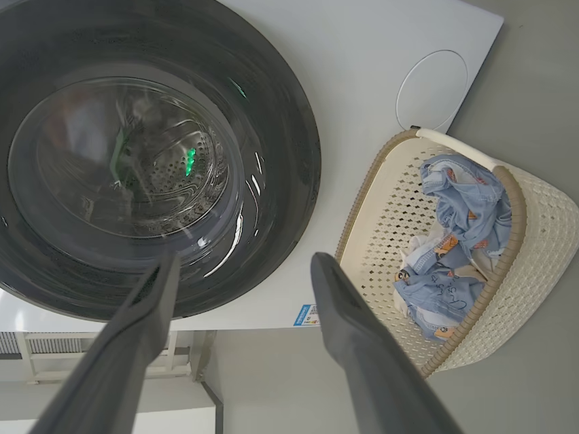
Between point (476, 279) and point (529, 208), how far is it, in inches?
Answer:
5.7 in.
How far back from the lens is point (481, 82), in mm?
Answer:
492 mm.
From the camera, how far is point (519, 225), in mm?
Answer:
311 mm.
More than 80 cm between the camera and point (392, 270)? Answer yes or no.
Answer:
No.
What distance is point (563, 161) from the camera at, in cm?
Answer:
40.3 cm.
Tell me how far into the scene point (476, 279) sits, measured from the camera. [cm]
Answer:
44.5 cm.
